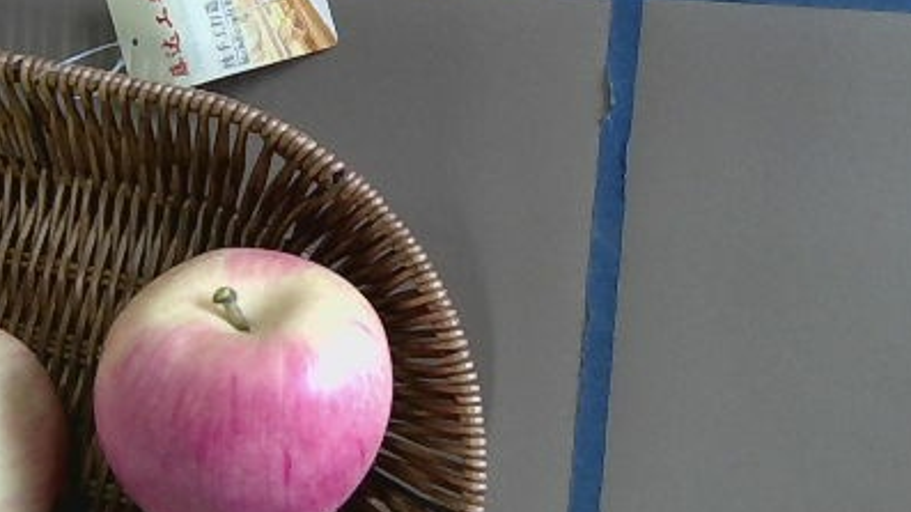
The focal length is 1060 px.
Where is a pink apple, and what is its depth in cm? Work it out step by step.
Pixel: (246, 363)
Edge pixels: (95, 399), (391, 399)
Size in pixels = 391 − 95 = 296 px
Physical size ≈ 8.0 cm
Depth = focal length × physical size ÷ size in pixels = 1060 × 8.0 ÷ 296 = 28.6 cm
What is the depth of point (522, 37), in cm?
35.3
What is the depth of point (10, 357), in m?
0.322
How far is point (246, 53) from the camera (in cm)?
35.5
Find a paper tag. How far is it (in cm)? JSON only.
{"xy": [205, 17], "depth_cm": 35.5}
